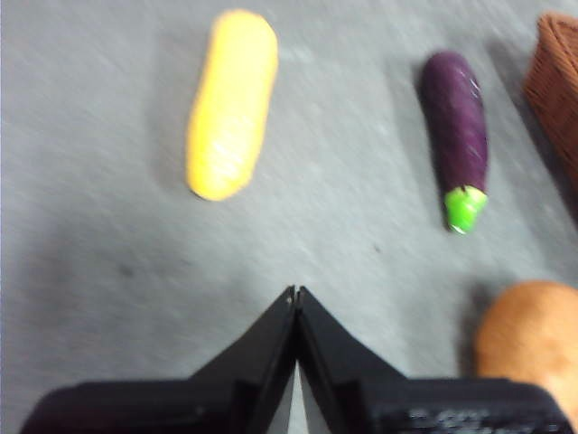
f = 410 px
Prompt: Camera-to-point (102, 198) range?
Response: That's 21 cm.

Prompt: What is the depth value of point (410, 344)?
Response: 24 cm from the camera.

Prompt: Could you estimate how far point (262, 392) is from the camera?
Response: I'd say 8 cm.

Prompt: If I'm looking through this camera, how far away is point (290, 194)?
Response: The depth is 26 cm.

